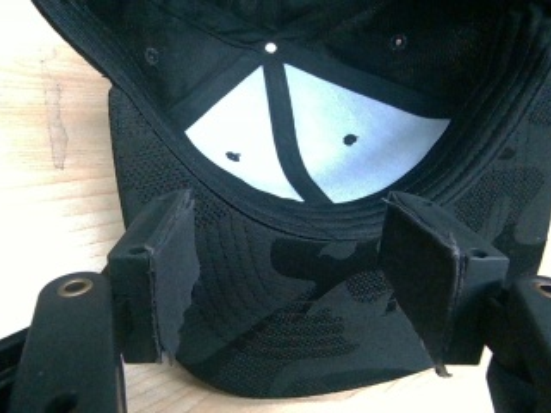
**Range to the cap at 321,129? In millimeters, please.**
246 millimetres.

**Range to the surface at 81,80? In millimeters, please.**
231 millimetres.

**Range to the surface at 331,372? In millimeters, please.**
160 millimetres.

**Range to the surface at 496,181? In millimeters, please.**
183 millimetres.

